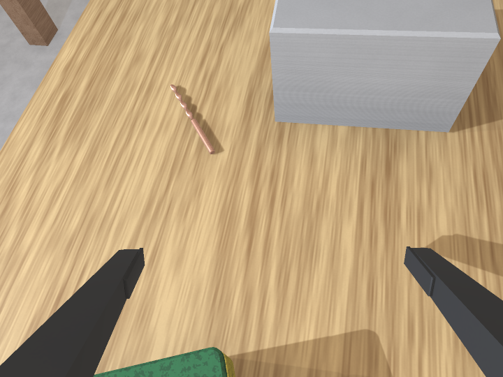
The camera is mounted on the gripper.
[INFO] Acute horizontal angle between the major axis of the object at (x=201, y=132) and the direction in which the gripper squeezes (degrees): 63 degrees
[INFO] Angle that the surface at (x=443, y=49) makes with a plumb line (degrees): 0 degrees
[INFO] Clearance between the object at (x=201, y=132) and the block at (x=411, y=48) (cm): 3.7 cm
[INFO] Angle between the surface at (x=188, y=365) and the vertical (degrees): 90 degrees
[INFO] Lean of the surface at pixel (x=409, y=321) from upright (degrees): 90 degrees
